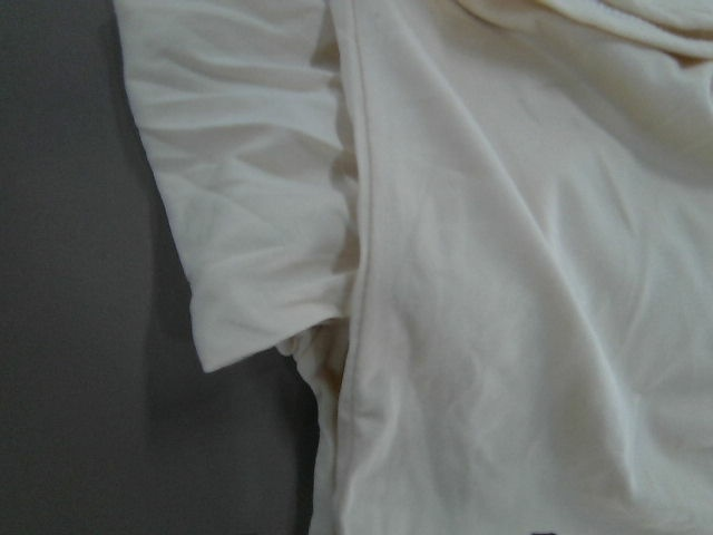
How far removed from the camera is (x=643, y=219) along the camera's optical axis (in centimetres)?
19.9

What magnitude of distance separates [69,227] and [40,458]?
68mm

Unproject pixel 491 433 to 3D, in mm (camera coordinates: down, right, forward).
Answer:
(53, 44, 170)

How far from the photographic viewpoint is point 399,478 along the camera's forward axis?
163mm

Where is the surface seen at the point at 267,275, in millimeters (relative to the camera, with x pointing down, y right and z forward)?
(2, -26, 153)

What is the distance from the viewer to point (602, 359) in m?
0.178

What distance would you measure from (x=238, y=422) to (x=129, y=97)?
0.111 m

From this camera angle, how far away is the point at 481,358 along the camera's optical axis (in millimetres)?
171

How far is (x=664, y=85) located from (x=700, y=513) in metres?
0.166

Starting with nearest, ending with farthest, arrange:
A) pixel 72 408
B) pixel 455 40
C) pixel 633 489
pixel 72 408, pixel 633 489, pixel 455 40

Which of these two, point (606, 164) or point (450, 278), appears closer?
point (450, 278)

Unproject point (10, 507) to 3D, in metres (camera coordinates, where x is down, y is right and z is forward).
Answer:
(0.066, -0.097, 0.143)

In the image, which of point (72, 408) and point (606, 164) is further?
point (606, 164)

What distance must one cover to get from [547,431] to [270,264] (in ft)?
0.360

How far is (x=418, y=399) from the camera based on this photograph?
6.57 inches

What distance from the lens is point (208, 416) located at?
0.159 meters

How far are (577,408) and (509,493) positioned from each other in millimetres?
37

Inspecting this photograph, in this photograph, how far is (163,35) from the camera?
17.4 centimetres

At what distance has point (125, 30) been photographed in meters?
0.171

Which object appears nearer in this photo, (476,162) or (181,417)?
(181,417)

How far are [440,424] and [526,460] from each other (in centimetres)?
3.4

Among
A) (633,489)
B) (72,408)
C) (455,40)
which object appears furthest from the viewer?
(455,40)

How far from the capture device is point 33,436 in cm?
14.7
